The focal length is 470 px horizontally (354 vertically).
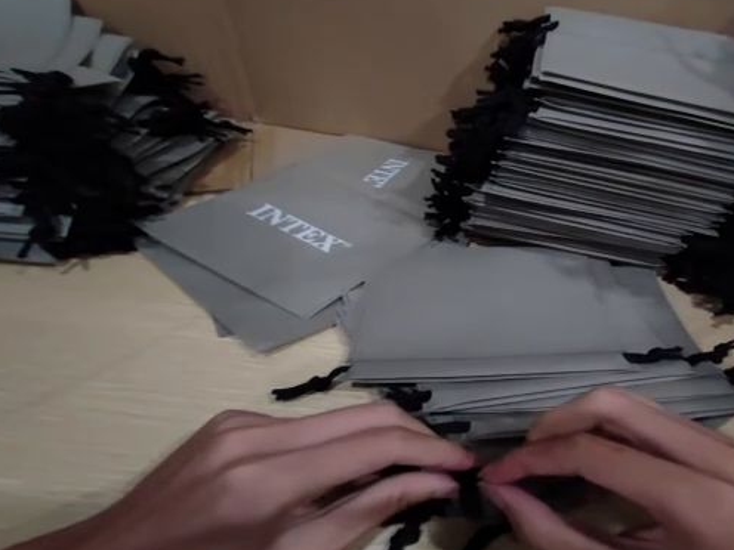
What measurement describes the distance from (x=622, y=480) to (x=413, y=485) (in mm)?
90

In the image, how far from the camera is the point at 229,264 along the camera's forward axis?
14.92 inches

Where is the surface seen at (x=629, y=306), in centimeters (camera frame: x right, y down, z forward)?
(19.1, 3.0, 30.6)

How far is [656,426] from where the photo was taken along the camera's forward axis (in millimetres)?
146

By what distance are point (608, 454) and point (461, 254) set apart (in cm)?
25.0

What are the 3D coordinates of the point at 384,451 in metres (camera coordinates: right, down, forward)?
(0.007, 0.087, 0.176)

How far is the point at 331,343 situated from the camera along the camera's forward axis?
31.8 cm

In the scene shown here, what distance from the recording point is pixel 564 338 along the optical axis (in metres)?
0.288

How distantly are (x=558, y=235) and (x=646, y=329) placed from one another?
4.55 inches

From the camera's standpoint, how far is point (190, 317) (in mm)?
346

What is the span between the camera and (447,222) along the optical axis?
0.387 metres

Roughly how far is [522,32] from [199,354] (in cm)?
40.3

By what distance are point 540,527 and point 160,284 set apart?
0.309 meters

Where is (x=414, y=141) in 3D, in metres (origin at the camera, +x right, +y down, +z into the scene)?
(0.054, -0.192, 0.519)

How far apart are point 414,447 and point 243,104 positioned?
0.520 m

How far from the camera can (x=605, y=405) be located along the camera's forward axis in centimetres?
16.0

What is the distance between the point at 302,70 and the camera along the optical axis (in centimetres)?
50.8

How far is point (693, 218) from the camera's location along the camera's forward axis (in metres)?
0.280
